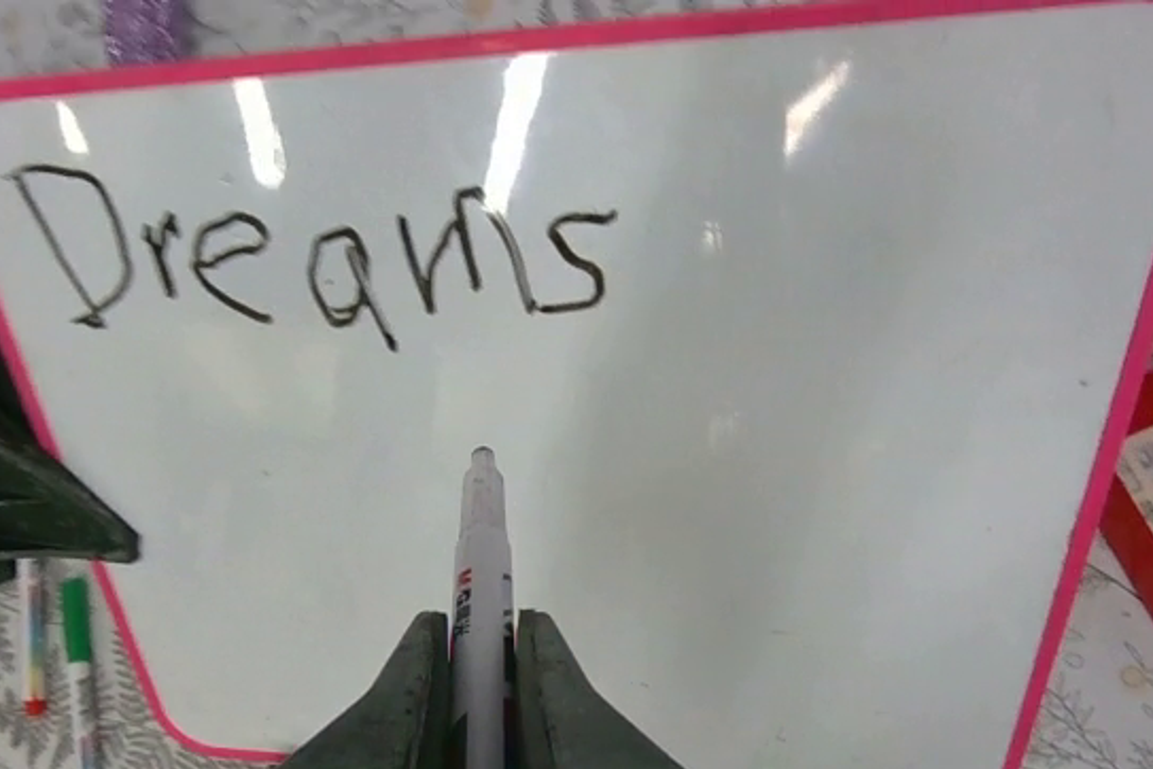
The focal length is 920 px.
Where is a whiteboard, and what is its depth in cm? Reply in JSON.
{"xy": [827, 213], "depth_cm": 24.1}
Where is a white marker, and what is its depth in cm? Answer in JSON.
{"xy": [483, 547], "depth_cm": 15.6}
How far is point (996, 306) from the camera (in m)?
0.246
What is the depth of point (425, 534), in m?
0.323
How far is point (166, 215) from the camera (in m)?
0.275
